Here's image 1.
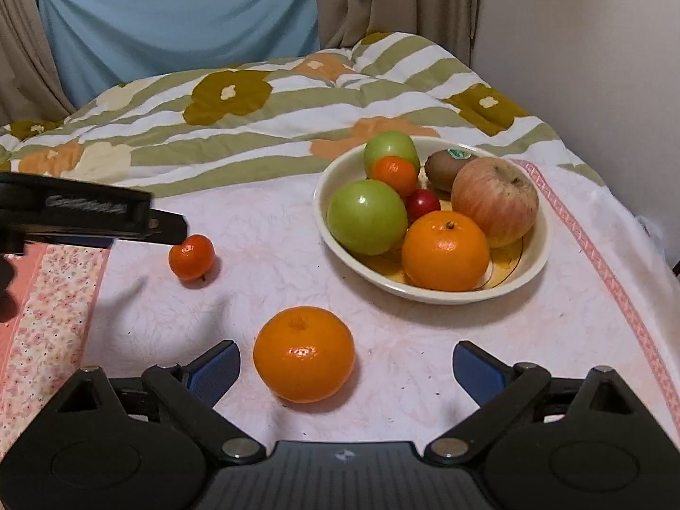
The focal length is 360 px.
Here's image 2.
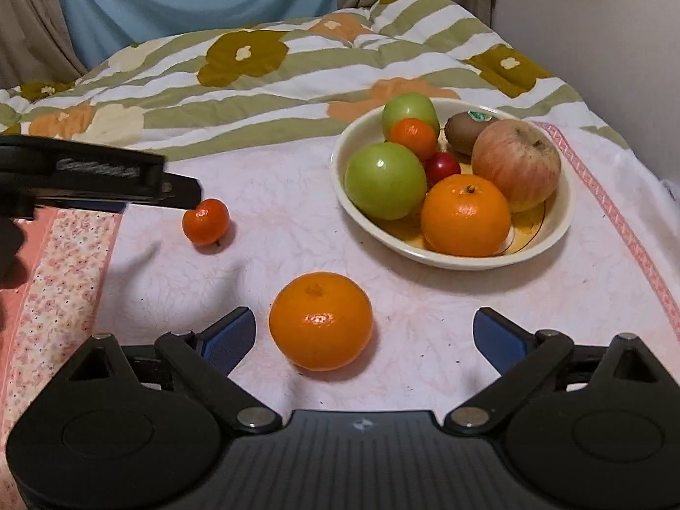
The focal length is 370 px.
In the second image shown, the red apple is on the right.
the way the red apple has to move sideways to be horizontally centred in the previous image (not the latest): left.
